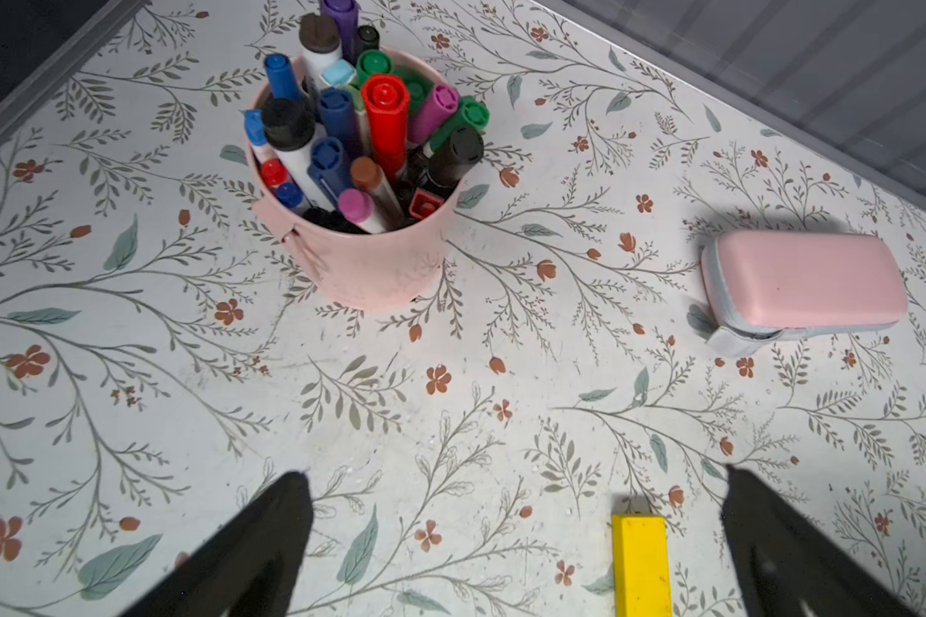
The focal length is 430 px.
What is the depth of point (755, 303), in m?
0.296
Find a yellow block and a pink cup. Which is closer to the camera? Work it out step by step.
Yellow block: pixel (638, 533), depth ≈ 25.0 cm
Pink cup: pixel (372, 273), depth ≈ 20.6 cm
Compare the depths: 20.6 < 25.0
Answer: pink cup
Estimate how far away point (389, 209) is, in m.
0.176
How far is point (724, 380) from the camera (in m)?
0.314
